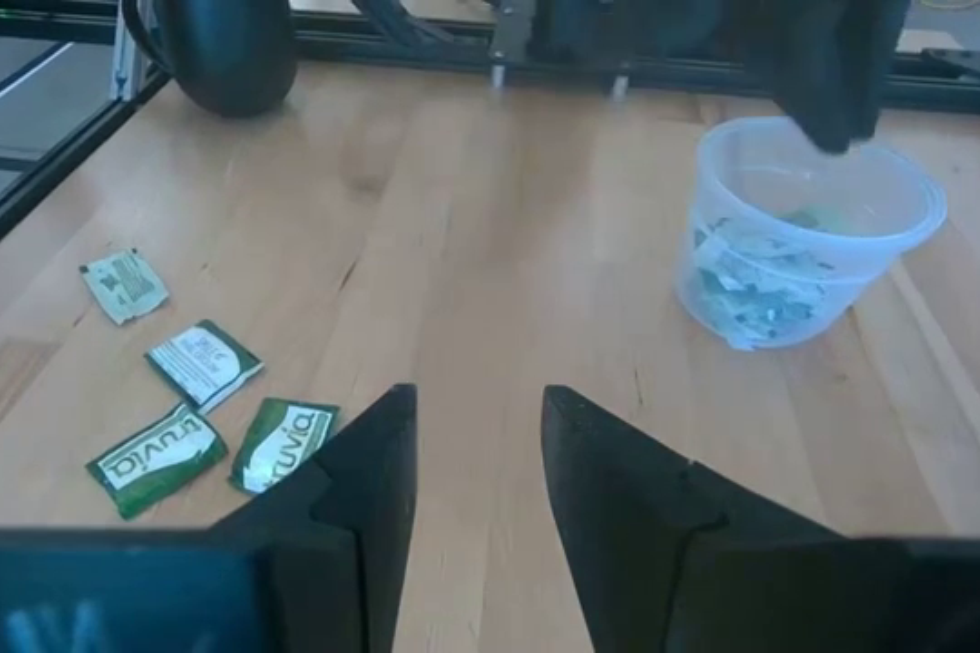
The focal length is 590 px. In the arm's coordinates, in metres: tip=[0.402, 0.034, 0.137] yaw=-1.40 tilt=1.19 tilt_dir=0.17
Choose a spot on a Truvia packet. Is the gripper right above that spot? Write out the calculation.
Truvia packet: at (156, 461)
Spot straight below the gripper: below the picture
Gap right in the picture ≈ -0.129 m
Gap up in the picture ≈ 0.084 m
Picture right, in the arm's axes = (cos(yaw), sin(yaw)) = (cos(-1.40), sin(-1.40)) = (0.170, -0.985)
Picture up, in the arm's axes = (-sin(yaw), cos(yaw)) = (0.985, 0.170)
Move = gap right × picture right + gap up × picture up = -0.129 × (0.170, -0.985) + 0.084 × (0.985, 0.170) = (0.061, 0.141) m
Goal = tip + move = (0.402, 0.034) + (0.061, 0.141) = (0.463, 0.175) m
Distance to move = √(0.061² + 0.141²) = 0.154 m
Lined up (within 0.02 m)? 0.154 ≥ 0.02, so no
